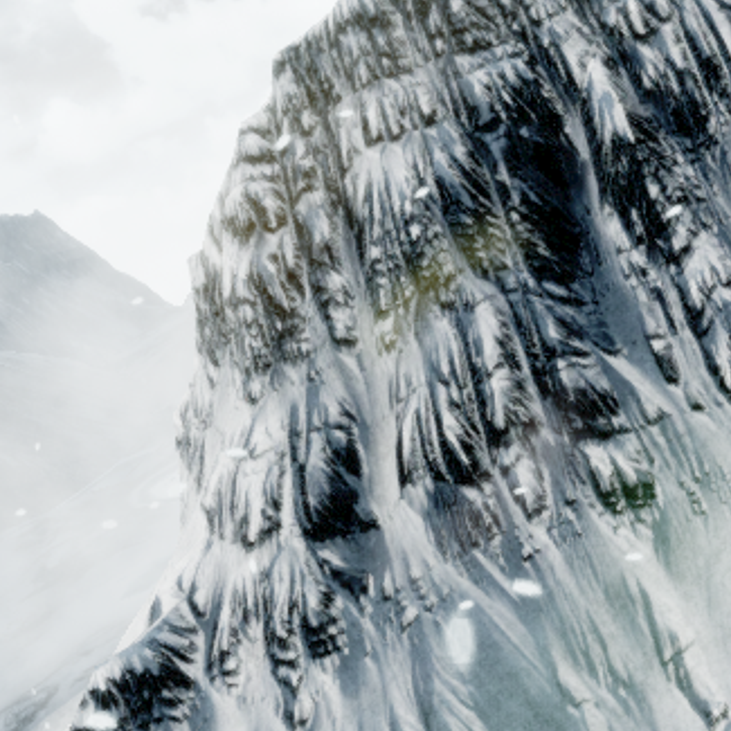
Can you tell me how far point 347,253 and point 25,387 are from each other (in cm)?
2549

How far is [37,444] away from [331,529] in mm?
22161

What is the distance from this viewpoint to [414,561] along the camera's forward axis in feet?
13.6

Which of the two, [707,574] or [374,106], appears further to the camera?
[374,106]

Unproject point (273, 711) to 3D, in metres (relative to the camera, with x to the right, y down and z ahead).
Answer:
(-0.48, 1.91, 4.03)

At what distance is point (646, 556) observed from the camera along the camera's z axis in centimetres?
368

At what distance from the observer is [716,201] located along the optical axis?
4268mm

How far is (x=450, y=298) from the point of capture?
15.2ft

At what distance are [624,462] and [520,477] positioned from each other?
0.59 meters

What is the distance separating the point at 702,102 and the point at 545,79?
42.8 inches

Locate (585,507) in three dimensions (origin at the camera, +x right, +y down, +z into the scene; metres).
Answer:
(1.26, 0.80, 3.91)

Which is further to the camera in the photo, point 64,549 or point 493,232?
point 64,549

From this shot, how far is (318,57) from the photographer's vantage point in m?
5.74

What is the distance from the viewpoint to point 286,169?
224 inches

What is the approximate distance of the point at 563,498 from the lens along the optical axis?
13.0 feet

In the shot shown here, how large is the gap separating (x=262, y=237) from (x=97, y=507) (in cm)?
1357

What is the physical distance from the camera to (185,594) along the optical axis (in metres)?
4.87

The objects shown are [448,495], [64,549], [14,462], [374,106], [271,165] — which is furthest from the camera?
[14,462]

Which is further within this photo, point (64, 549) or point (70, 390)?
point (70, 390)

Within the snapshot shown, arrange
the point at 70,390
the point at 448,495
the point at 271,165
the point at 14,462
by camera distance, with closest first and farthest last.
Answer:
the point at 448,495
the point at 271,165
the point at 14,462
the point at 70,390

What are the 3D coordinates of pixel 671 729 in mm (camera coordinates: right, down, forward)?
(1434, 1701, 3160)

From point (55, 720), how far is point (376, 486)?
5.30m

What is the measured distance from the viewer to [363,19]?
562 cm
